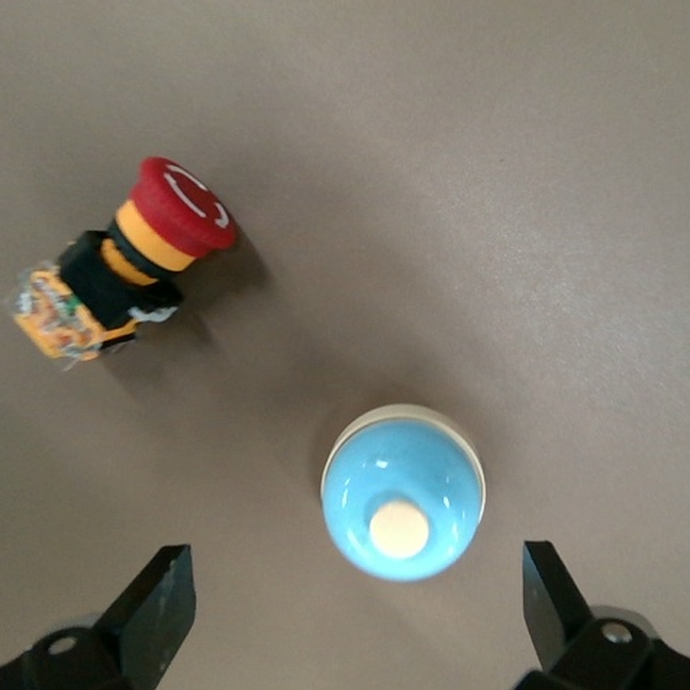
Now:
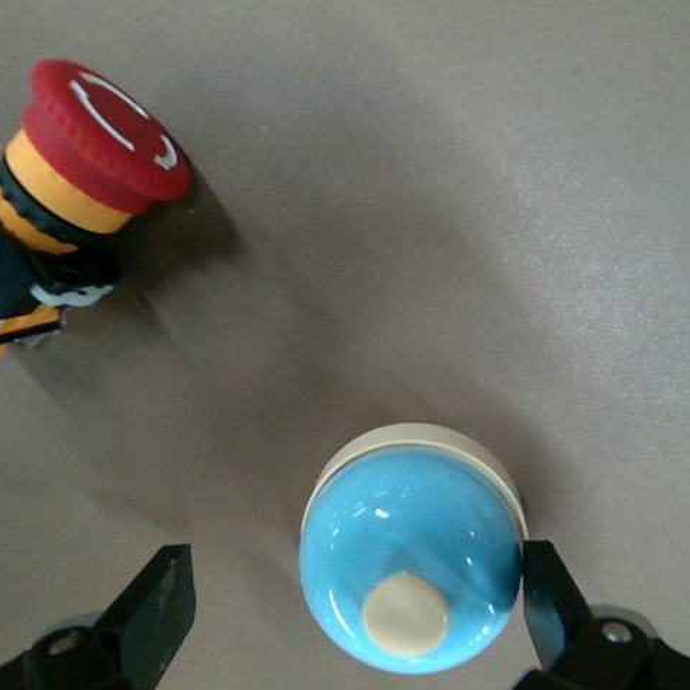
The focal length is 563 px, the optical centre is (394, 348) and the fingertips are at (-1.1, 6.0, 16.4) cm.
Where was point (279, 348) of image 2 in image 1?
[296, 351]
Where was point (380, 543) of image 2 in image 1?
[381, 483]
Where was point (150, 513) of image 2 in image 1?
[199, 473]
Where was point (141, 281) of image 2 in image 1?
[196, 304]
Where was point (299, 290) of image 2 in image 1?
[311, 309]
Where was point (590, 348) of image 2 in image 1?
[517, 350]
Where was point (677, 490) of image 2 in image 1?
[583, 452]
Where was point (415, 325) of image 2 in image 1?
[394, 333]
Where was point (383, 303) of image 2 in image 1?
[371, 318]
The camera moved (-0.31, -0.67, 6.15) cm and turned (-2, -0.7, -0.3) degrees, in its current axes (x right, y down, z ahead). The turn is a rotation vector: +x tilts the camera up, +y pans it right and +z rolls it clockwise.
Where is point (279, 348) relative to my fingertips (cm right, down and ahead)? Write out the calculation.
Same point in image 1: (296, 351)
Lens distortion: small
Without the rotation = (296, 351) rotated by (2, 0.7, 0.3) degrees = (303, 331)
Shift in x = 303 - 279 = 24 px
Pixels from centre = 303 - 394 = -91 px
Depth = (focal length * move right - pixels from centre * move ahead) / shift = (563 * (-0.31) - (-91) * 6.15) / 24 = (-174.53 - (-559.65)) / 24 = 385.12 / 24 = 16.0 cm
Right of the camera = (x - centre x) * depth / focal length = (279 - 394) * 16.0 / 563 = -3.3 cm
Down from the camera = (y - centre y) * depth / focal length = (348 - 348) * 16.0 / 563 = 0.0 cm
Offset = (right, down, depth) - fingertips = (-3.3, 0.0, 16.0) - (-1.1, 6.0, 16.4) = (-2.2, -6.0, -0.4) cm
If I closed now, would that point be between the fingertips? no
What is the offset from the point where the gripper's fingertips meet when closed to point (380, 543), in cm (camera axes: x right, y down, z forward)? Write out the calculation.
Same point in image 1: (381, 483)
Lens distortion: small
Without the rotation = (381, 483) rotated by (2, 0.7, 0.3) degrees = (387, 462)
Shift in y = 462 - 543 = -81 px
Pixels from centre = 462 - 348 = 114 px
Depth = (focal length * move down - pixels from centre * move ahead) / shift = (563 * (-0.67) - 114 * 6.15) / (-81) = (-377.21 - 701.1) / (-81) = -1078.31 / (-81) = 13.3 cm
Right of the camera = (x - centre x) * depth / focal length = (380 - 394) * 13.3 / 563 = -0.3 cm
Down from the camera = (y - centre y) * depth / focal length = (543 - 348) * 13.3 / 563 = 4.6 cm
Offset = (right, down, depth) - fingertips = (-0.3, 4.6, 13.3) - (-1.1, 6.0, 16.4) = (0.8, -1.4, -3.1) cm
If I closed now, would that point be between the fingertips? maybe
